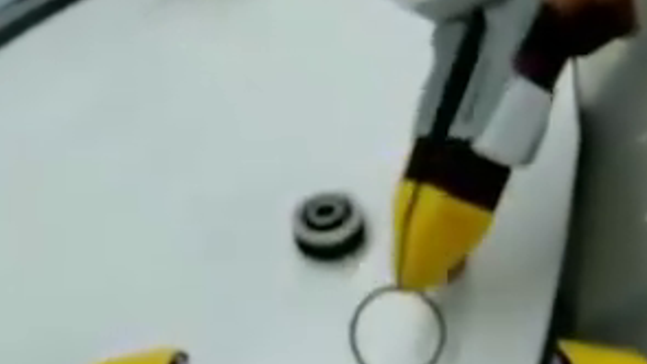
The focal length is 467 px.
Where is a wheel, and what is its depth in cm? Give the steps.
Position in the image: (331, 227)
Endpoints: (292, 225), (364, 225)
Size in pixels = 364 − 292 = 72 px
True size ≈ 4.1 cm
Distance = focal length × true size / size in pixels = 467 × 4.1 / 72 = 26.6 cm
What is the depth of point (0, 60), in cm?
78.7
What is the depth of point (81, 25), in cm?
83.1
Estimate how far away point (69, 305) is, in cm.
24.8
